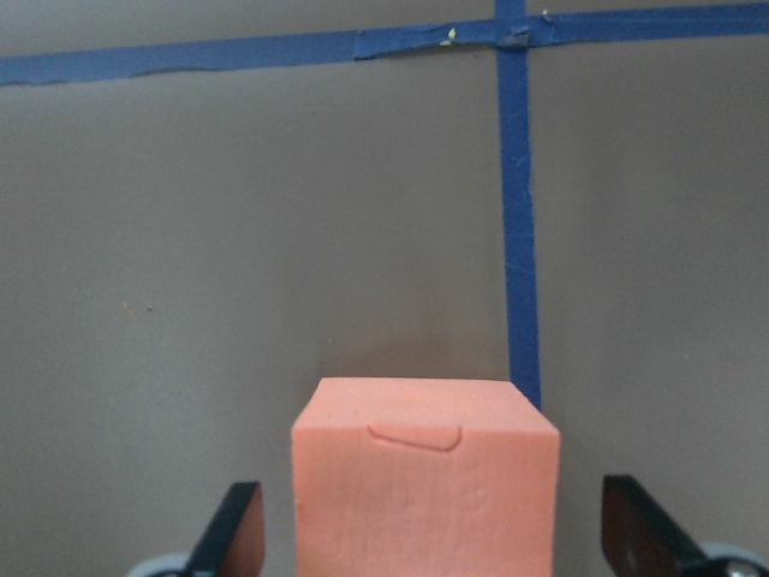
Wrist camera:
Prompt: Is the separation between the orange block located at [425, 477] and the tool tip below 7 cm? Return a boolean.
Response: true

